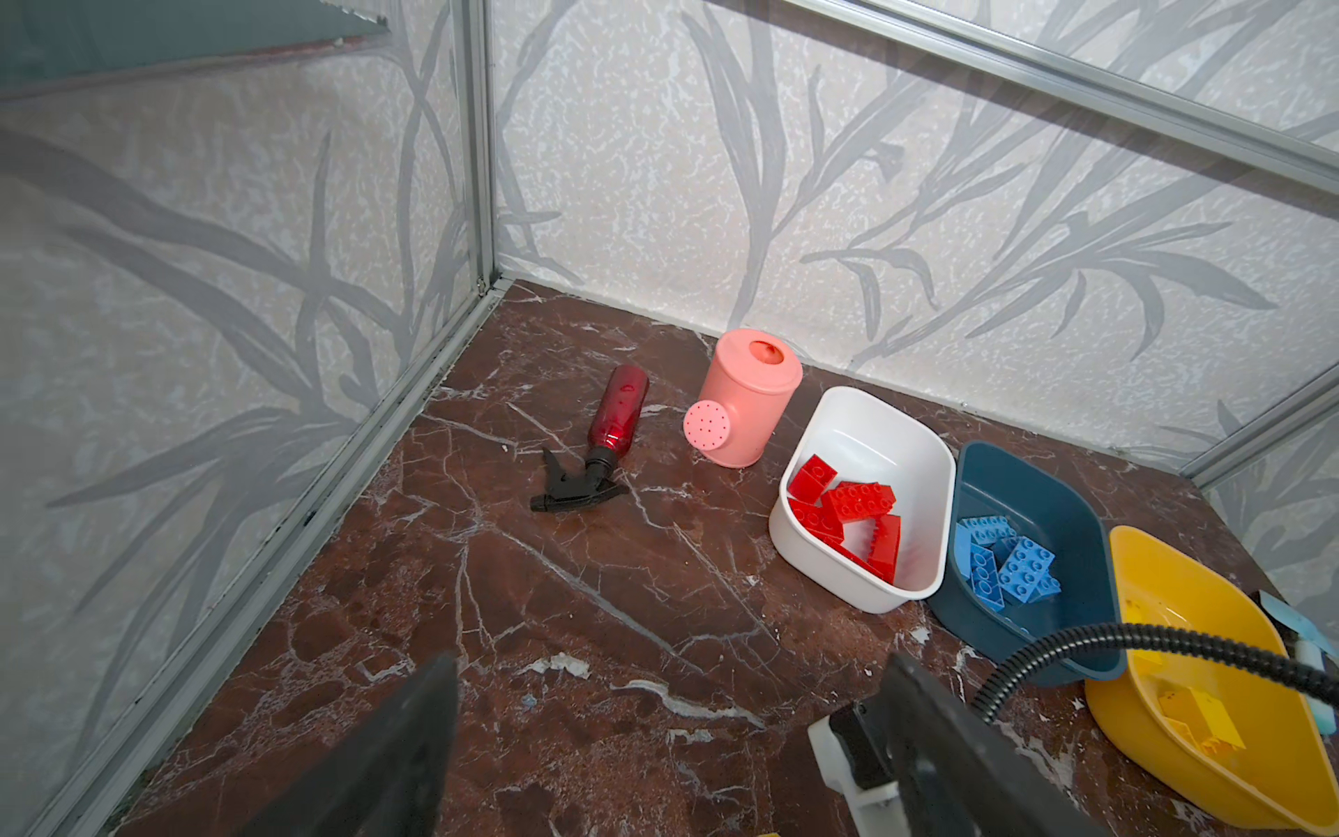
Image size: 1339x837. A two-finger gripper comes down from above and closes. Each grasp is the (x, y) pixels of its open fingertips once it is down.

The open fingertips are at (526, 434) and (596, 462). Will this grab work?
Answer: No

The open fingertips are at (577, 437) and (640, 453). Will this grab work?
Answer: Yes

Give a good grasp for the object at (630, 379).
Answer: [[580, 437], [638, 453]]

